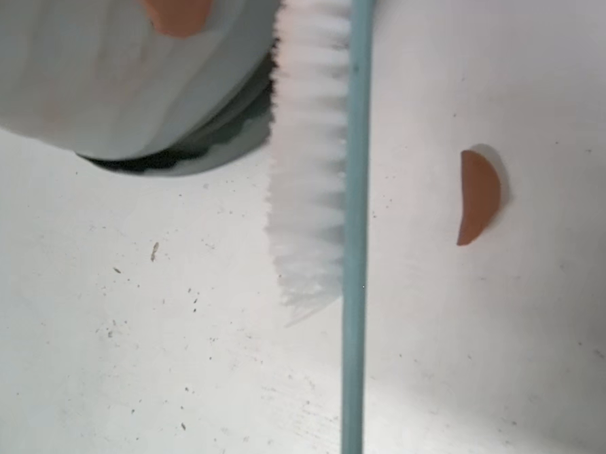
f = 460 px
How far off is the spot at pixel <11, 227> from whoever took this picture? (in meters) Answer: 0.305 metres.
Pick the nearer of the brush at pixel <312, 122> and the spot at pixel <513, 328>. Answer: The brush at pixel <312, 122>.
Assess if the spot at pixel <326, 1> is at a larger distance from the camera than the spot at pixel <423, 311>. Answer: No.
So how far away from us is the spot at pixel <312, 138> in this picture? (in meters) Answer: 0.095 metres.
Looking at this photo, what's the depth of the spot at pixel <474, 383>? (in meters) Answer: 0.162 metres.
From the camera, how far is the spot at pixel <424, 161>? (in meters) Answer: 0.183 metres.
